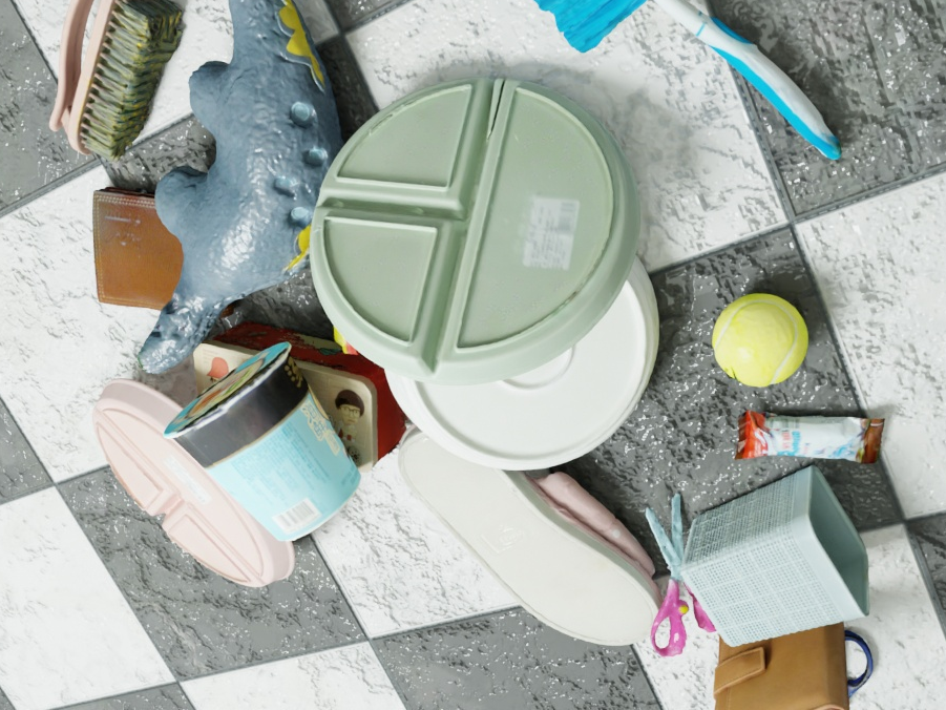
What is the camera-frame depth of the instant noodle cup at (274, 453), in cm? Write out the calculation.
Edges: (216, 382), (331, 518)
True size parallel to the image plane ≈ 13.4 cm
Size in pixels = √((331 - 216)² + (518 - 382)²) = 178 px
Focal length ≈ 960 px
Depth = focal length × true size / size in pixels = 960 × 13.4 / 178 = 72.3 cm
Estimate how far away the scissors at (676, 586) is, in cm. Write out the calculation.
Edges: (645, 508), (682, 652)
True size parallel to the image plane ≈ 12.0 cm
Size in pixels = √((682 - 645)² + (652 - 508)²) = 149 px
Depth = focal length × true size / size in pixels = 960 × 12.0 / 149 = 77.3 cm
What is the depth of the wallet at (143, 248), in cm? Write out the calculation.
Edges: (138, 192), (138, 308)
True size parallel to the image plane ≈ 9.7 cm
Size in pixels = 308 - 192 = 116 px
Depth = focal length × true size / size in pixels = 960 × 9.7 / 116 = 80.3 cm
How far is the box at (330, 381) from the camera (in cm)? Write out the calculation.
Edges: (198, 345), (400, 440)
True size parallel to the image plane ≈ 18.5 cm
Size in pixels = √((400 - 198)² + (440 - 345)²) = 223 px
Depth = focal length × true size / size in pixels = 960 × 18.5 / 223 = 79.6 cm
